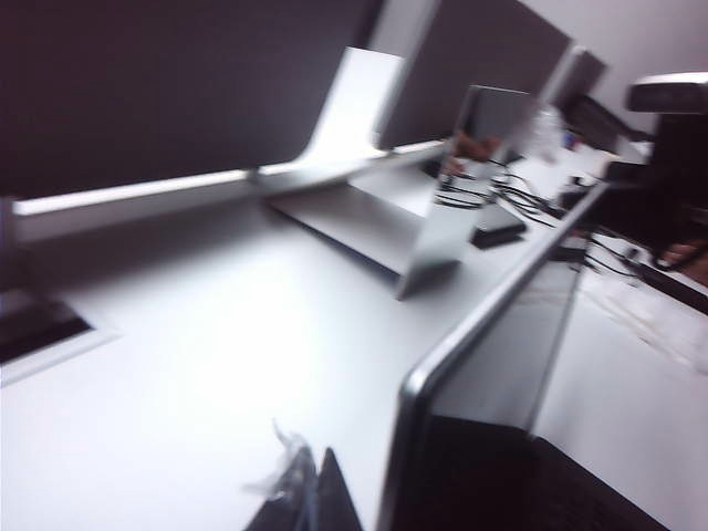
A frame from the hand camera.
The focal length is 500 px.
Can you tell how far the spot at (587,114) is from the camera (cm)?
Around 176.2 centimetres.
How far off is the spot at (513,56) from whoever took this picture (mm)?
That's 1036 millimetres.
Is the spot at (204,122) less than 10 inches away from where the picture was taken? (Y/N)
N
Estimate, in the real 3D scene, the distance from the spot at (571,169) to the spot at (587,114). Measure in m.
Around 0.457 metres.
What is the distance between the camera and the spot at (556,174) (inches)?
Around 52.2 inches.
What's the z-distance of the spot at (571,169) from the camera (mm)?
About 1435 millimetres.
